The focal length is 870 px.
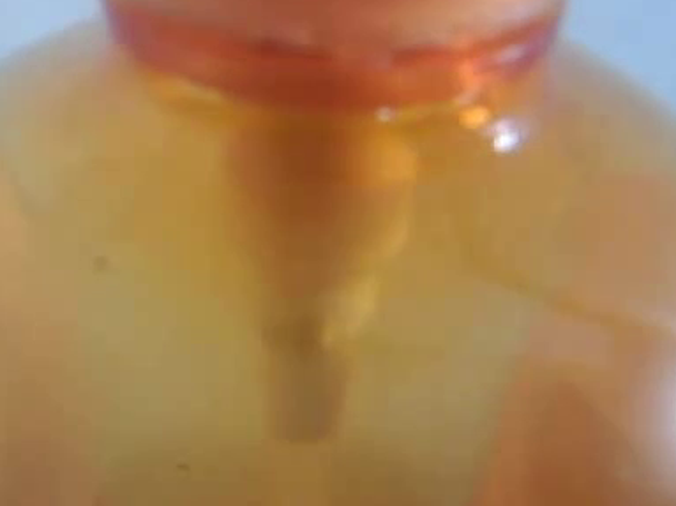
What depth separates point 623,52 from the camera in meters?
0.433

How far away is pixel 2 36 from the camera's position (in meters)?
0.394

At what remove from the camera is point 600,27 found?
1.383 ft

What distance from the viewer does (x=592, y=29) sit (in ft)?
1.388

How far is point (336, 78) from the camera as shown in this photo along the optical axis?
43.0 cm
